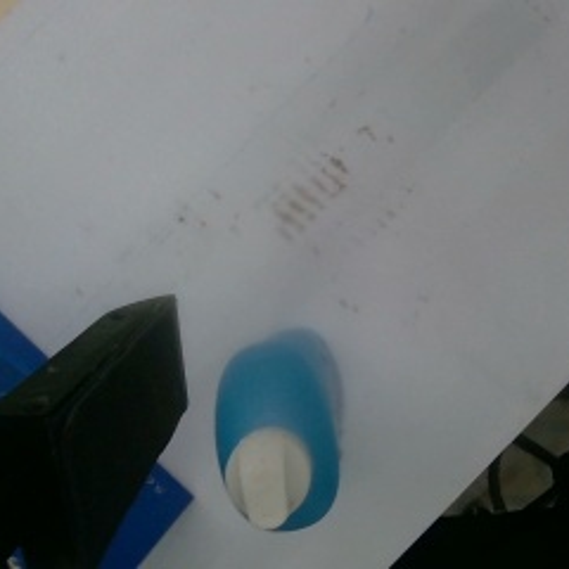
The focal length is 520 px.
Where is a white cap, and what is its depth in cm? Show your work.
Position in the image: (269, 458)
Endpoints: (237, 507), (300, 443)
Size in the image = sqrt((300 - 237)**2 + (507 - 443)**2) = 90 px
Real size ~ 3.2 cm
Depth = focal length * real size / size in the image = 520 * 3.2 / 90 = 18.5 cm
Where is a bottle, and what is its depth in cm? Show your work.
Position in the image: (280, 387)
Endpoints: (216, 430), (337, 430)
Size in the image = 337 - 216 = 121 px
Real size ~ 5.3 cm
Depth = focal length * real size / size in the image = 520 * 5.3 / 121 = 22.8 cm
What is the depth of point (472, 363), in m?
0.387
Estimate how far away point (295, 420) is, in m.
0.215
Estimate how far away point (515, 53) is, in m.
0.396
